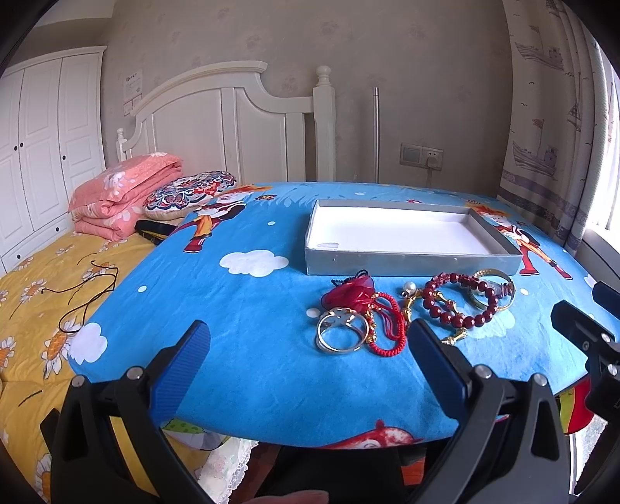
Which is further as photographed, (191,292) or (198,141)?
(198,141)

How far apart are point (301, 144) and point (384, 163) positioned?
1.117 feet

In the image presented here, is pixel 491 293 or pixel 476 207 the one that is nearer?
pixel 491 293

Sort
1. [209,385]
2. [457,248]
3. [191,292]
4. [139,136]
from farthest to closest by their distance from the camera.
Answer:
[139,136]
[457,248]
[191,292]
[209,385]

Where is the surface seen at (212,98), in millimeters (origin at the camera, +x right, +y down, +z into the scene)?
(-455, -735, 880)

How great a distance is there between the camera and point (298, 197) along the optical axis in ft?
1.646

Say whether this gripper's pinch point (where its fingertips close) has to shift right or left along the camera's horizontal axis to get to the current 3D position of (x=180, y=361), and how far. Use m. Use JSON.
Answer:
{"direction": "left", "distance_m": 0.050}

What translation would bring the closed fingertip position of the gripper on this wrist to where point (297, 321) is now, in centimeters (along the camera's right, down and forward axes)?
(-1.0, 2.4, 7.5)

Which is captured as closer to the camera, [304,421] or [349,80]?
[304,421]

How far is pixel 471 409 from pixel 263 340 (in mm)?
166

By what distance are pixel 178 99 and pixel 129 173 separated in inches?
18.94

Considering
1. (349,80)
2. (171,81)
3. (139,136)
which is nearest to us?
(349,80)

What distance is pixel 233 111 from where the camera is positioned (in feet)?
2.927

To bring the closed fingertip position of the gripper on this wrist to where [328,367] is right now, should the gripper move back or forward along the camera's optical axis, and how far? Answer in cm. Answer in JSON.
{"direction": "forward", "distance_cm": 3.3}

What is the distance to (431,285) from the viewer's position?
0.215 m

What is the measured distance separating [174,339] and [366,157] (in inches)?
35.93

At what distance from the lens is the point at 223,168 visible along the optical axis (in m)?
1.046

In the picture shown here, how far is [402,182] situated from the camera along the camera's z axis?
883mm

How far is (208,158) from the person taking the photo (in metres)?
1.042

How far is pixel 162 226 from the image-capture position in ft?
2.211

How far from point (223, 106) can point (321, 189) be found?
0.756 metres

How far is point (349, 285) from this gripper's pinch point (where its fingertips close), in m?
0.069

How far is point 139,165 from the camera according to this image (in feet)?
2.797

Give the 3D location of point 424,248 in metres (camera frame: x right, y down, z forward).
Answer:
(0.159, -0.009, 0.303)

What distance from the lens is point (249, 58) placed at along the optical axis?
785mm

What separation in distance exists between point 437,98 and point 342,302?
36.48 inches

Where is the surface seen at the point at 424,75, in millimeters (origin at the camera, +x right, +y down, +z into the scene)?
(442, -686, 641)
